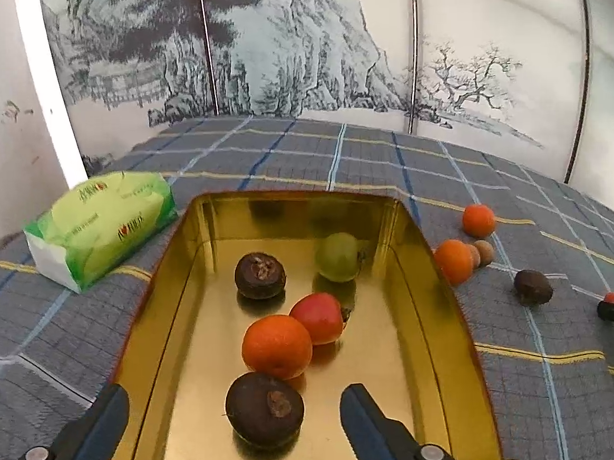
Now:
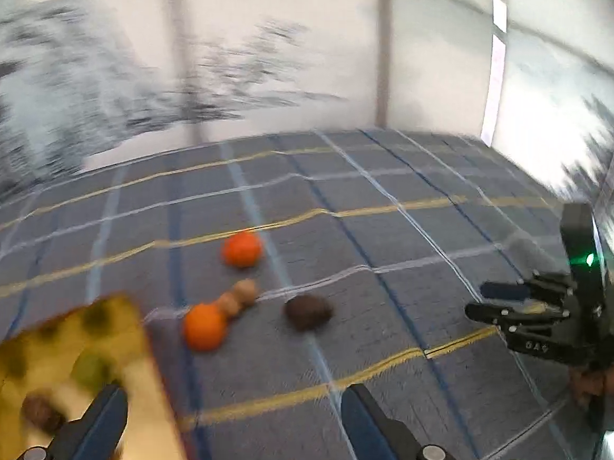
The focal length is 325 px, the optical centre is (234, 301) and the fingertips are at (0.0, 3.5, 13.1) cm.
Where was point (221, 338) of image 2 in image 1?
[467, 277]
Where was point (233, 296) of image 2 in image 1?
[477, 249]
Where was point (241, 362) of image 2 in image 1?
[477, 305]
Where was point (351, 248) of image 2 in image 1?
[554, 261]
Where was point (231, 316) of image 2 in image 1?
[475, 264]
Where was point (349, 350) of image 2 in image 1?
[557, 334]
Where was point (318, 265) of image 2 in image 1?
[530, 262]
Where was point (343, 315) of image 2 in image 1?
[552, 306]
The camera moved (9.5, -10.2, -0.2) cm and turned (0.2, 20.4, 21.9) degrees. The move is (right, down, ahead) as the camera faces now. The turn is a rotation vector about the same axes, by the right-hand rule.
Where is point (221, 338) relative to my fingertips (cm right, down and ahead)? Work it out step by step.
In image 1: (467, 277)
Lens distortion: too large to triangulate
Estimated depth ≈ 26.4 cm
Right of the camera = (x − centre x) × depth / focal length = (221 − 234) × 26.4 / 325 = -1.1 cm
Down from the camera = (y − centre y) × depth / focal length = (338 − 301) × 26.4 / 325 = 3.0 cm
From the fingertips = (right, down, depth) − fingertips = (-1.1, 3.0, 26.4) − (0.0, 3.5, 13.1) = (-1.1, -0.5, 13.3) cm
Between the fingers? no
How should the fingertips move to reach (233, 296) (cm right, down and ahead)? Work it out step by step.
In image 1: (477, 249)
Lens distortion: too large to triangulate
Estimated depth ≈ 28.8 cm
Right of the camera = (x − centre x) × depth / focal length = (233 − 234) × 28.8 / 325 = -0.1 cm
Down from the camera = (y − centre y) × depth / focal length = (296 − 301) × 28.8 / 325 = -0.4 cm
From the fingertips = (right, down, depth) − fingertips = (-0.1, -0.4, 28.8) − (0.0, 3.5, 13.1) = (-0.1, -3.9, 15.7) cm
Between the fingers? no
